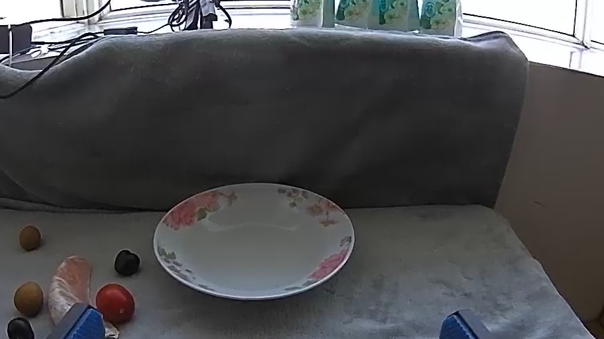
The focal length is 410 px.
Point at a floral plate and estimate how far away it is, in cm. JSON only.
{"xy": [246, 241], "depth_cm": 38.8}
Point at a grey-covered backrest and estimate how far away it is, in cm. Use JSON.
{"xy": [364, 119], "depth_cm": 40.1}
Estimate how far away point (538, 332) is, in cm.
26.1
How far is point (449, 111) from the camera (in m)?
0.389
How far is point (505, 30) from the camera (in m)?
1.039
